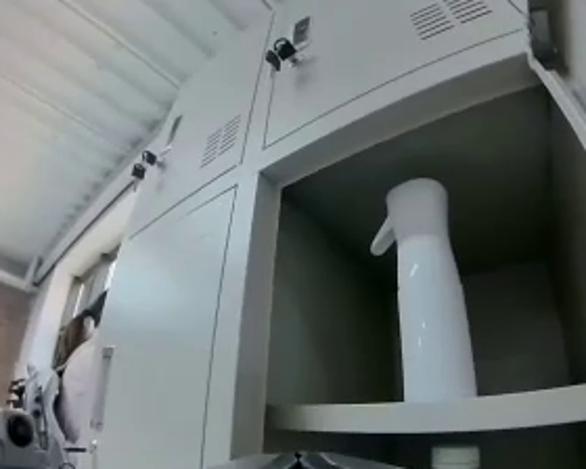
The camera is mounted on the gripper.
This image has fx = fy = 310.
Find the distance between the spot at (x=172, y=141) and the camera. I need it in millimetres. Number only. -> 545
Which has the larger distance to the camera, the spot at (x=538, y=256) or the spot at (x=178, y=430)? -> spot at (x=538, y=256)
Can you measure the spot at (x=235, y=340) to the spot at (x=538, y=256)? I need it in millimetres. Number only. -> 499
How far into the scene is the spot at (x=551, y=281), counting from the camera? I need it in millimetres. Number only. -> 414
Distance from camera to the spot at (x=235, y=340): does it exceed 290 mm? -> no
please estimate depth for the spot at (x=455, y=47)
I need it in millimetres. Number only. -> 223
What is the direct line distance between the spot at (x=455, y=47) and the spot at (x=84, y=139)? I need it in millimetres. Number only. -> 2472
